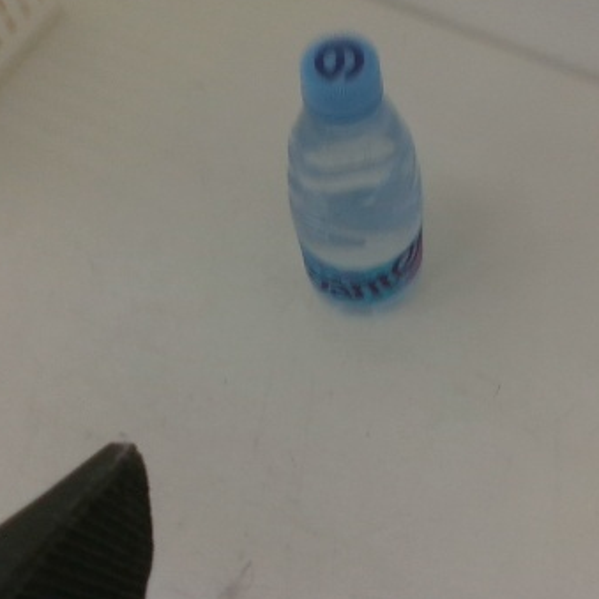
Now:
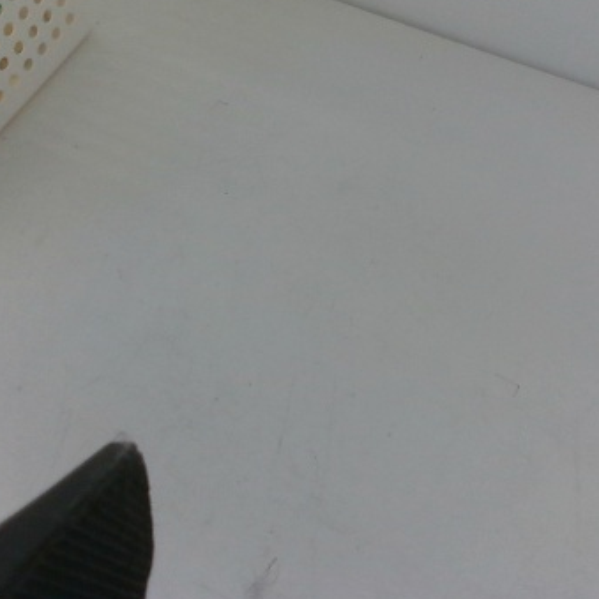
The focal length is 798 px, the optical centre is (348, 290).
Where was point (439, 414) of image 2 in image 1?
[420, 411]
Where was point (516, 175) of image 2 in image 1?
[503, 165]
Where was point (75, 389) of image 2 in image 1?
[44, 383]
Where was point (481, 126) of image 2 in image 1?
[467, 113]
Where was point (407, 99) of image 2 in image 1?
[391, 85]
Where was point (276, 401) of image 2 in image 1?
[253, 398]
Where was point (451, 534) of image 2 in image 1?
[431, 536]
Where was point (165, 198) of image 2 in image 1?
[140, 185]
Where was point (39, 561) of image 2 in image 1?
on the gripper
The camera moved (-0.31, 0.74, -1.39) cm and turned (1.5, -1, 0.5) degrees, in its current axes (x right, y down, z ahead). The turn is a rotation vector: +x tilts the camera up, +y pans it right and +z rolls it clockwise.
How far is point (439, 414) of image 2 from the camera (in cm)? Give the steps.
In image 1: (420, 411)
Lens distortion: small
Corrected for the turn = (420, 411) rotated by (-1.5, 1, -0.5) degrees = (436, 432)
Shift in y = 432 - 414 = 18 px
Pixels from centre = 432 - 290 = 142 px
Depth = (focal length * move down - pixels from centre * move ahead) / shift = (798 * 0.74 - 142 * (-1.39)) / 18 = (590.52 - (-197.38)) / 18 = 787.9 / 18 = 43.8 cm
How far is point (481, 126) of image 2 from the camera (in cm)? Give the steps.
In image 1: (467, 113)
Lens distortion: small
Corrected for the turn = (467, 113) rotated by (-1.5, 1, -0.5) degrees = (479, 133)
Shift in y = 133 - 126 = 7 px, too small to triangulate
Depth by eye: about 53.9 cm
